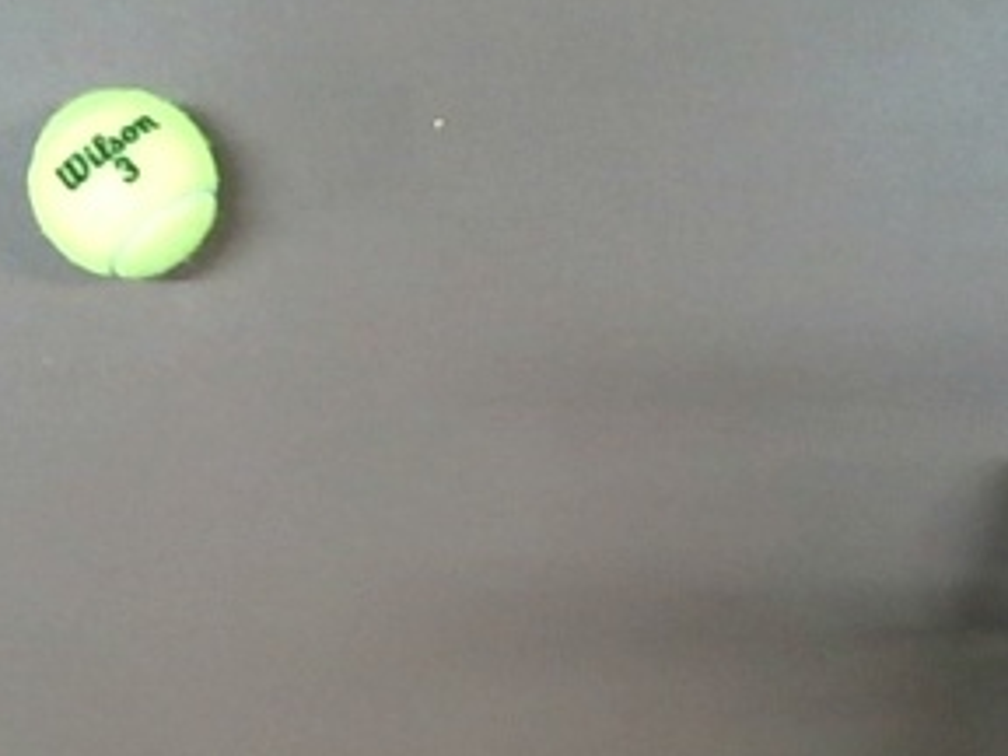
Suppose a robot drags the ball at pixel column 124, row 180 a little to the right. Relative to the image, is that toward the centre or away from the centre? Answer: toward the centre
If each half of the frame held a separate inventory, which half's inventory, left or right, would be missing the ball? Answer: right
